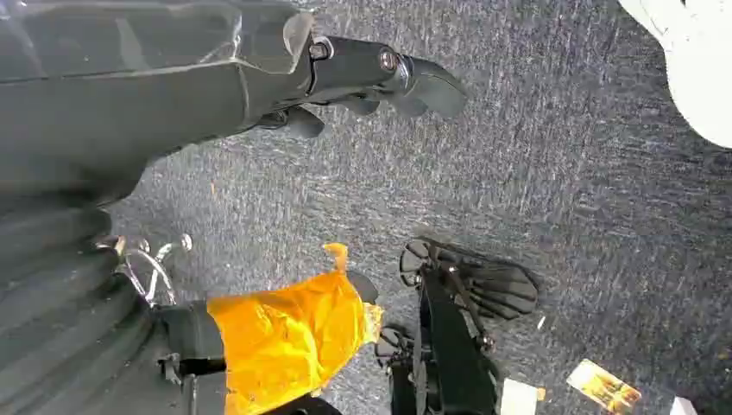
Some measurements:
Estimate the camera's range to the surface at x=554, y=66. Use millimeters. Just the number.
435
The surface at x=709, y=134 is how far from the surface at x=215, y=181, in millimeters? Just the number.
757
I want to know how far the surface at x=583, y=284 is from the camera. Use millimeters. Just the number.
471
camera to the surface at x=145, y=259 longer than camera to the surface at x=215, y=181?
Yes.
Depth comparison between the surface at x=709, y=134 and the surface at x=560, y=388: which is farther?
surface at x=560, y=388
Does the surface at x=528, y=254 sit beyond the 800 millimetres mark from the camera?
No.
Based on this photo, what's the distance between the surface at x=560, y=388 and the surface at x=554, y=66, in millimeters? Just the number.
427
For the log: distance between the surface at x=145, y=259 and the surface at x=583, y=284, in millimeters? Just the number.
938
